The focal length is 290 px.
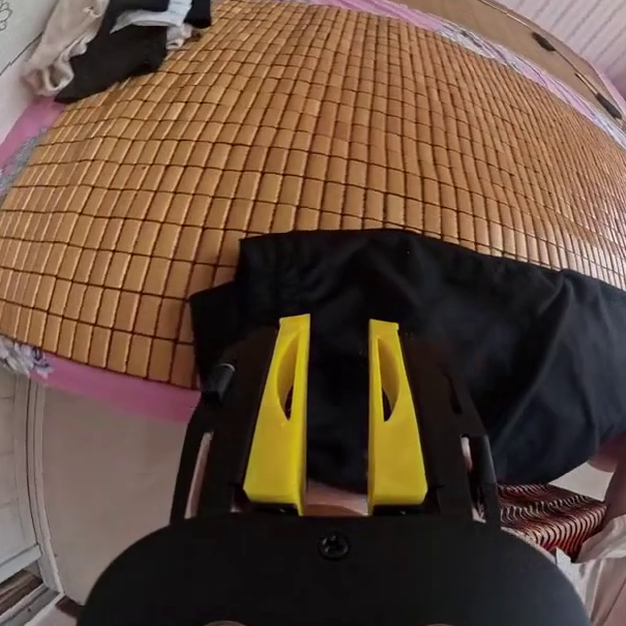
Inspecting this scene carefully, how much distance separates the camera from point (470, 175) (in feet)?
1.262

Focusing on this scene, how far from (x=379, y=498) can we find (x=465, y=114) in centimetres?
62.1

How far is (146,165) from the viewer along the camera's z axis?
1.090 ft

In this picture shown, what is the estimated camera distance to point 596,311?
13.03 inches

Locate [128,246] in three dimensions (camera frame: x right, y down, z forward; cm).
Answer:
(-21.7, -7.7, 30.1)

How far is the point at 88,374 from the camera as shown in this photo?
0.895ft

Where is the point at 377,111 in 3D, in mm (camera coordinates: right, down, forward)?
(95, -325, 395)

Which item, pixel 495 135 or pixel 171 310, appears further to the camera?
pixel 495 135

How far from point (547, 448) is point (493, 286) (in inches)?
9.20

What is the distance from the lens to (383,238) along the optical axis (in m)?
0.295

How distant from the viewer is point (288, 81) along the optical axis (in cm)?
39.2

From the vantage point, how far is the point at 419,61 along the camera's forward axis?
463 mm

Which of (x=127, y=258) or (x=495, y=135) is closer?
(x=127, y=258)

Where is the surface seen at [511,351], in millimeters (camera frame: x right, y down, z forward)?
(231, 45, 288)

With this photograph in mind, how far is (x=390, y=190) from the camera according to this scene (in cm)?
35.1

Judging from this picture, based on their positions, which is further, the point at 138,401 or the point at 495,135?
the point at 495,135

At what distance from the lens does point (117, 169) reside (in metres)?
0.328

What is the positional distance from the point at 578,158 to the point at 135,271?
95.7 centimetres

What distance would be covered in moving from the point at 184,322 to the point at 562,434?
49.1 centimetres

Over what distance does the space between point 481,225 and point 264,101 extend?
37.3 centimetres
